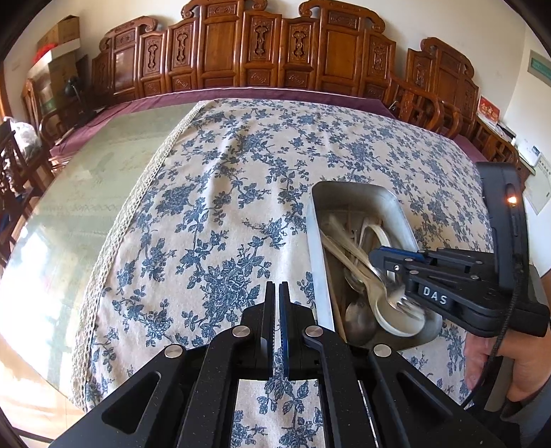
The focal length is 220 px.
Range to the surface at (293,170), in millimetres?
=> Roughly 370 millimetres.
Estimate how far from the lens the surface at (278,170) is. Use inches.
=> Roughly 15 inches.
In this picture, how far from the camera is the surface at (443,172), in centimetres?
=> Roughly 44 centimetres.
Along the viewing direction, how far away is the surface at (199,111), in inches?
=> Roughly 21 inches.
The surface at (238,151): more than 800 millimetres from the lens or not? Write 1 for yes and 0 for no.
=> 0
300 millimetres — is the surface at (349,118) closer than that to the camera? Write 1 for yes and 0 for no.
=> 0
